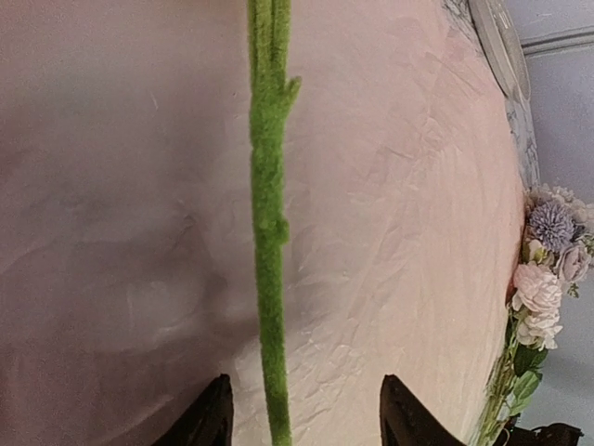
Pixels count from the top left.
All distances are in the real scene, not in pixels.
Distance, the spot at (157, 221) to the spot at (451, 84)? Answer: about 22.0 centimeters
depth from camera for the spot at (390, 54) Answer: about 15.1 centimeters
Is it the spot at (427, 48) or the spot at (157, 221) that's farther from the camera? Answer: the spot at (427, 48)
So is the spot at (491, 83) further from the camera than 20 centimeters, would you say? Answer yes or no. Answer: yes
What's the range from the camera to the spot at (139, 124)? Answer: about 7.8 centimeters
